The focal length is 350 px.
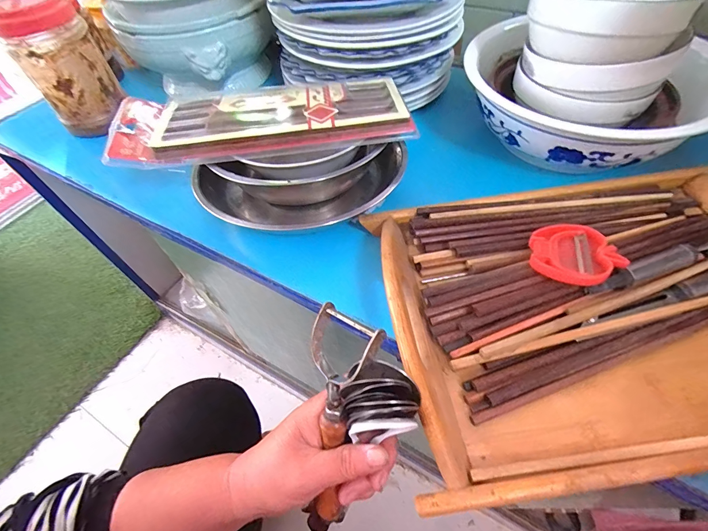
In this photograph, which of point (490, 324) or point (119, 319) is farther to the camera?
point (119, 319)

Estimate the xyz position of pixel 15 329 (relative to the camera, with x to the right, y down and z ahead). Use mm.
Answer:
(-1072, 203, 1095)

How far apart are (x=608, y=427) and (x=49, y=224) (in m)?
1.82

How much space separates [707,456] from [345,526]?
711 mm

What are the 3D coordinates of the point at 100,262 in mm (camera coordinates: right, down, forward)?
(-878, -11, 1201)

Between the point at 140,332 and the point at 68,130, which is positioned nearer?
the point at 68,130

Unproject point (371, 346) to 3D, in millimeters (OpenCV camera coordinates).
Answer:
(11, 49, 209)

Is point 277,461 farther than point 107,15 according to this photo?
No

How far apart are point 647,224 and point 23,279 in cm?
170.3

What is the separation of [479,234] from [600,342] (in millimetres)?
126

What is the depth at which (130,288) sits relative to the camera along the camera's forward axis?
1135 mm

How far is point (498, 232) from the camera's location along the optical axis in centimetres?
32.3

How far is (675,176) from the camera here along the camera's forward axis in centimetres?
36.2

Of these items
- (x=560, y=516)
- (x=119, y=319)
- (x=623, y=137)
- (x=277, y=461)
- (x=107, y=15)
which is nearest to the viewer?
(x=277, y=461)

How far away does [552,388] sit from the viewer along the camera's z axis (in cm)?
25.1

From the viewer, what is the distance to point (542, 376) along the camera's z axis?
0.830ft

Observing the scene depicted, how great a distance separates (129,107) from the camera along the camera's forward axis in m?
0.42

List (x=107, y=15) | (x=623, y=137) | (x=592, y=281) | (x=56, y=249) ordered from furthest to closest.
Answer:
1. (x=56, y=249)
2. (x=107, y=15)
3. (x=623, y=137)
4. (x=592, y=281)

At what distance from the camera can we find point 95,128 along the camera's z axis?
0.50 meters

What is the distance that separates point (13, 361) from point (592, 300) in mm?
1437

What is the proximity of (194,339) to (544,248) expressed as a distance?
97.9cm

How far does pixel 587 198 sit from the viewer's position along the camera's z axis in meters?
0.34

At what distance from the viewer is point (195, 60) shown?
1.562 ft
